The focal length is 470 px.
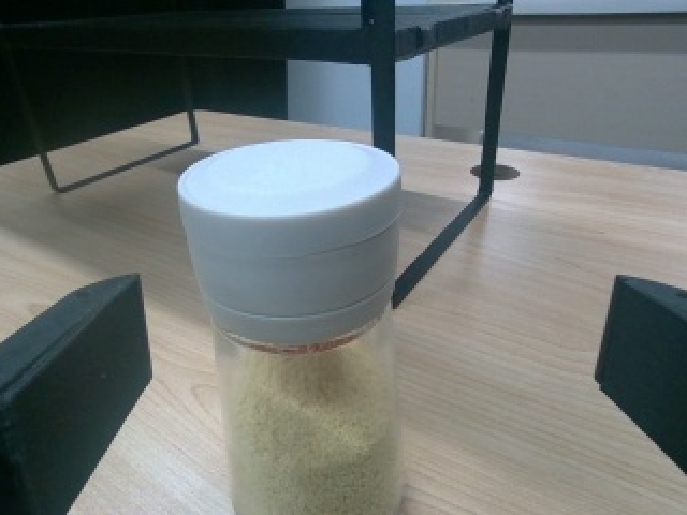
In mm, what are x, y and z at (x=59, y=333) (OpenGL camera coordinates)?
(-42, -11, -67)

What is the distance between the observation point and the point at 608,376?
0.306 ft

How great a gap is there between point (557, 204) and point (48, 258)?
45.8 cm

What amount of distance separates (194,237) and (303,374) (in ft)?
0.157

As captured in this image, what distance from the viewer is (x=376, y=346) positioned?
138mm

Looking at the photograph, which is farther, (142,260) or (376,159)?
(142,260)

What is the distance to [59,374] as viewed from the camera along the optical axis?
6.3 cm

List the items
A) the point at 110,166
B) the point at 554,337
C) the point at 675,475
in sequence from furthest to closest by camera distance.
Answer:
the point at 110,166
the point at 554,337
the point at 675,475

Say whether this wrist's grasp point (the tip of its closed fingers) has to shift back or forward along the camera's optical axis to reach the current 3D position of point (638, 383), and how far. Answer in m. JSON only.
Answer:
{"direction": "back", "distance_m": 0.027}

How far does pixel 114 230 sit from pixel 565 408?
381 millimetres

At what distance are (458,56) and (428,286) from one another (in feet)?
4.419

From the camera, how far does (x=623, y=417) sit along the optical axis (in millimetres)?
232

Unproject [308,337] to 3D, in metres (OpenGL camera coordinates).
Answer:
(-0.009, -0.021, -0.119)

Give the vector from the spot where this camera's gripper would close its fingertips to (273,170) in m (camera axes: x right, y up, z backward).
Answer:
(-0.024, 0.031, -0.008)

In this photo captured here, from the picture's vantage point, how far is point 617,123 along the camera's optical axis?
4.259ft

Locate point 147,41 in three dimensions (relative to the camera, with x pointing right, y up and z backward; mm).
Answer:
(-139, 153, -324)

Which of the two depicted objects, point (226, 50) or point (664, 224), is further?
point (664, 224)

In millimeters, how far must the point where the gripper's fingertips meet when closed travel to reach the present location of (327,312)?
11

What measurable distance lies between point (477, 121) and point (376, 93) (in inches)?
54.98

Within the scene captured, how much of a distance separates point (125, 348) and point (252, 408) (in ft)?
0.206

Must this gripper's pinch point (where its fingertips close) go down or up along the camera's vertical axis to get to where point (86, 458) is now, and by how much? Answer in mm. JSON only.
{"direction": "down", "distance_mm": 23}

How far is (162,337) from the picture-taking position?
0.287 m

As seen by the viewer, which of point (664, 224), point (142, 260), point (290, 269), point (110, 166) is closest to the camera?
point (290, 269)

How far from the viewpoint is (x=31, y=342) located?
0.064m

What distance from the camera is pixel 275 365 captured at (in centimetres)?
12.7

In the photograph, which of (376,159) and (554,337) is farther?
(554,337)

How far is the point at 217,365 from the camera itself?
144 mm
